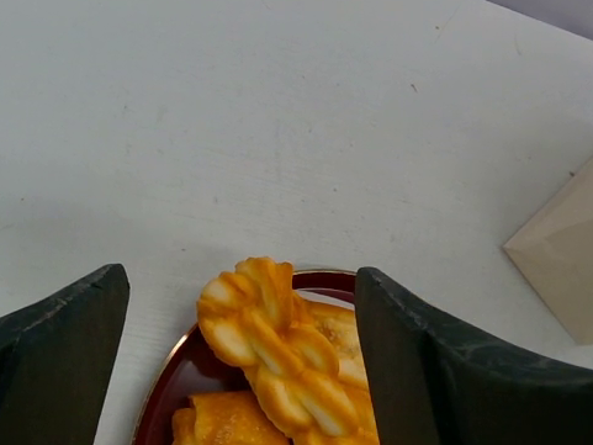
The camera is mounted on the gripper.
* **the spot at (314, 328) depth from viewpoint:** 0.329 m
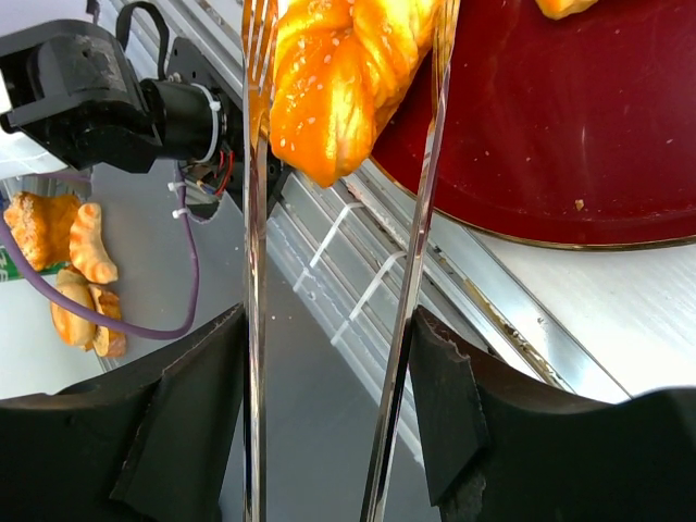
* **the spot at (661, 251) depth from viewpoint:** 0.179 m
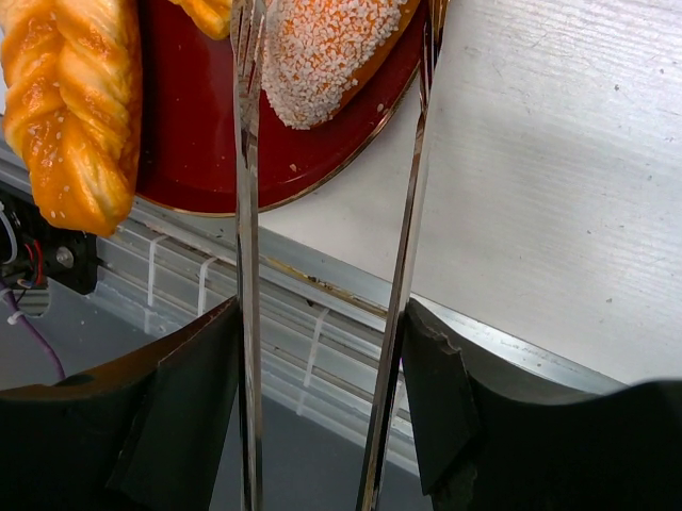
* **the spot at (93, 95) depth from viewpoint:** 0.228 m
